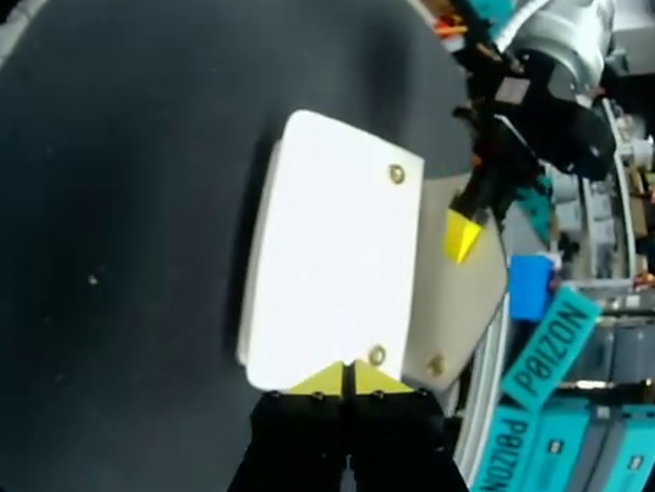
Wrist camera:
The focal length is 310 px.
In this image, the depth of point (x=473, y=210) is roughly 216 mm.
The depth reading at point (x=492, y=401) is 725 mm.
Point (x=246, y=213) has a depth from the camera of 245 mm.
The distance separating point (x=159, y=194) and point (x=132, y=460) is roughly 205 mm.
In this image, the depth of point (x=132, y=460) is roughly 155 mm.
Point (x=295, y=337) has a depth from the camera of 196 mm.
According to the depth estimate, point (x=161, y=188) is 198 mm from the camera.
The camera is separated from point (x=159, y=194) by 196 mm.
